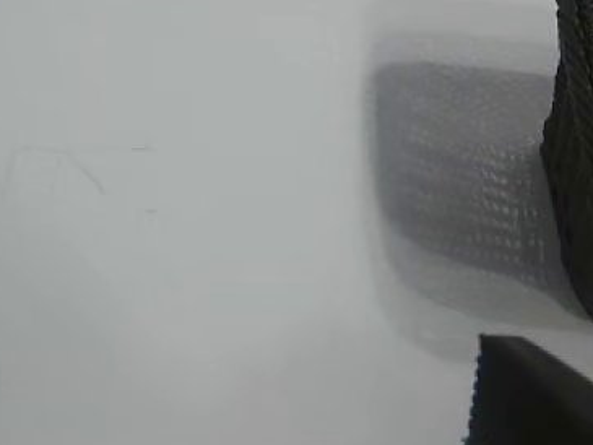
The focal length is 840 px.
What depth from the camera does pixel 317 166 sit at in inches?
18.16

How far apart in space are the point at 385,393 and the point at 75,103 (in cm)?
22.9

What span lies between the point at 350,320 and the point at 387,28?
21.5 centimetres

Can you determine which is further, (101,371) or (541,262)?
(541,262)

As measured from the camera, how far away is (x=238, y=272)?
0.413 meters

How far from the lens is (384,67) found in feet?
1.689

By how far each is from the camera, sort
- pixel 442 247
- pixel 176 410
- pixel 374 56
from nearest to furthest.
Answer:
pixel 176 410 → pixel 442 247 → pixel 374 56

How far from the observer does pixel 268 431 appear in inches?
14.47

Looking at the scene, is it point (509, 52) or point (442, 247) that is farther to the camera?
point (509, 52)

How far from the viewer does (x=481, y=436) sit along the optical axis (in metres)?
0.126

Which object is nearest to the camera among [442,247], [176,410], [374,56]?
[176,410]

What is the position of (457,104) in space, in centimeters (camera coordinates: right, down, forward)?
(9.4, -7.0, 50.6)

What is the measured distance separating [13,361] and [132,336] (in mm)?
53

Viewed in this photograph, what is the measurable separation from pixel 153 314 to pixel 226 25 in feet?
0.682

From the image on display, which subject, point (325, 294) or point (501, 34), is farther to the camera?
point (501, 34)

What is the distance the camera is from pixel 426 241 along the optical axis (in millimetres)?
445

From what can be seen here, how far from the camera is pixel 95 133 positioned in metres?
0.449

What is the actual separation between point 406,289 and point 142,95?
183 millimetres

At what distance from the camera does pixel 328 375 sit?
0.389 m

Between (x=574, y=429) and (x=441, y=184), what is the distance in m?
0.374

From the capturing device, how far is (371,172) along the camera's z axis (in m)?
0.465

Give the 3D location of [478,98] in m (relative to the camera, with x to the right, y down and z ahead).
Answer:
(0.107, -0.074, 0.511)

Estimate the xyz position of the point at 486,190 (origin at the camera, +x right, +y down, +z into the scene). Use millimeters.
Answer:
(103, -18, 471)
